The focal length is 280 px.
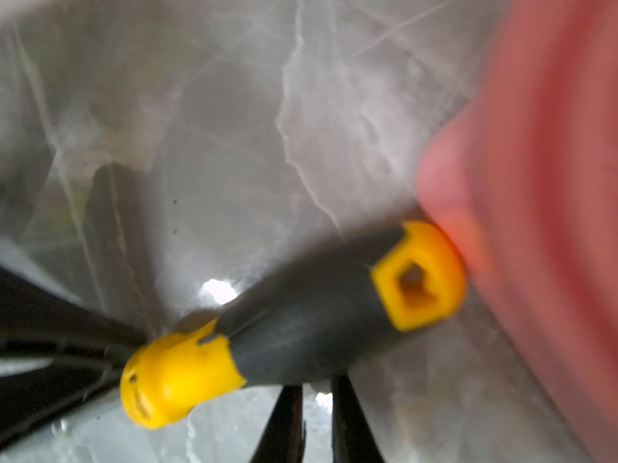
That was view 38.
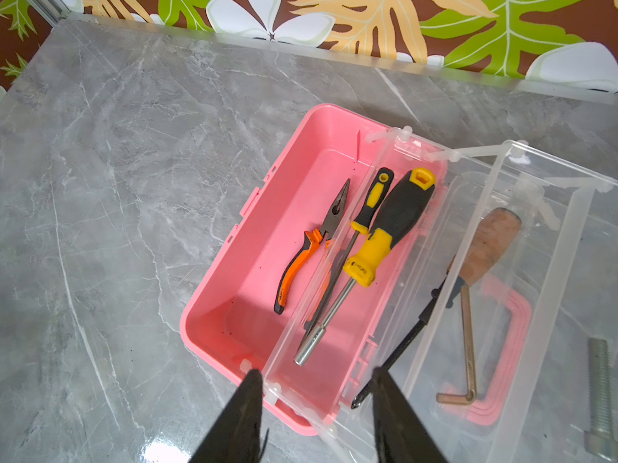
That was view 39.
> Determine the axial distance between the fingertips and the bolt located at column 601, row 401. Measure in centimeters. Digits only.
3.9
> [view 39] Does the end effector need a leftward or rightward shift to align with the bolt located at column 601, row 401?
right
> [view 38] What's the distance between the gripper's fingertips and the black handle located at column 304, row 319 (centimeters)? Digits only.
3.2
